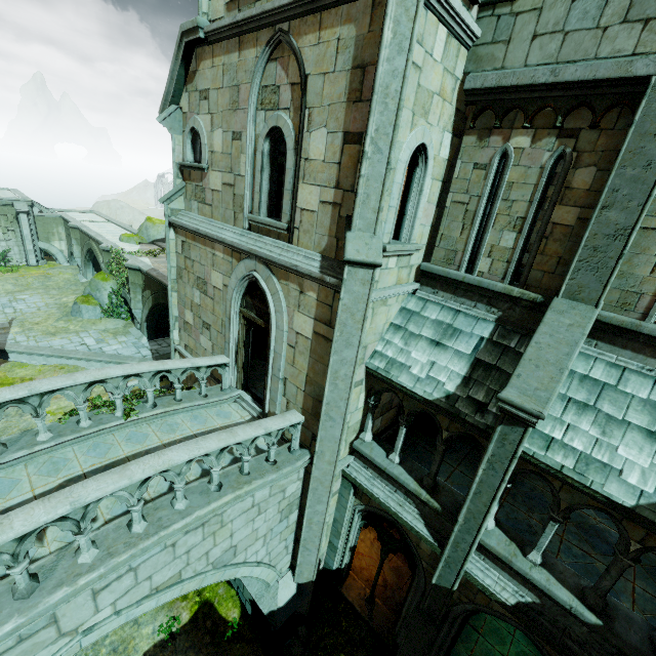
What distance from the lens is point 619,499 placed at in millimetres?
4910

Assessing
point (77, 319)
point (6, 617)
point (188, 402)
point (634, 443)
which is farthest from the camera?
point (77, 319)

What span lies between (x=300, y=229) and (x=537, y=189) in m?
4.57

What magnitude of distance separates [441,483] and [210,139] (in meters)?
10.4

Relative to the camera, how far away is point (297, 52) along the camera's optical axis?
6.09 meters

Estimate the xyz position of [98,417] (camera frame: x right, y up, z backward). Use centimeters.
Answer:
(-512, -200, -733)

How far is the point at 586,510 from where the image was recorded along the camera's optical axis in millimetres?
8836

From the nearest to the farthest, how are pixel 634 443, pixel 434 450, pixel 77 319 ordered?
1. pixel 634 443
2. pixel 434 450
3. pixel 77 319

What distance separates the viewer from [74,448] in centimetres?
680

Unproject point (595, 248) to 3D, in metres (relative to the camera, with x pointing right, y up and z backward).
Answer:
(4.48, 1.33, -5.51)

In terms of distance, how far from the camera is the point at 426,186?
22.5 feet

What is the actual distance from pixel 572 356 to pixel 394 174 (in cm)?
437

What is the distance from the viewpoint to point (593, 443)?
5320 millimetres

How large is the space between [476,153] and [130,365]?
28.6 feet

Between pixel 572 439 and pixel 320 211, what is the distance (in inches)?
237

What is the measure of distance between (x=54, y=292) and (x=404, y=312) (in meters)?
31.0

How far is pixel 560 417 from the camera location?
5668 mm

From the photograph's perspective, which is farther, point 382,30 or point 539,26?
point 539,26

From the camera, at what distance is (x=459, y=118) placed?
689cm

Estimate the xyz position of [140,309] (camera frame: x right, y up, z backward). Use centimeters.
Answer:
(-1228, 124, -2153)

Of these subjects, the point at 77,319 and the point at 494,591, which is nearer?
the point at 494,591

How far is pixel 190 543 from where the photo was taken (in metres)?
5.98

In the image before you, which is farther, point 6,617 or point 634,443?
point 634,443
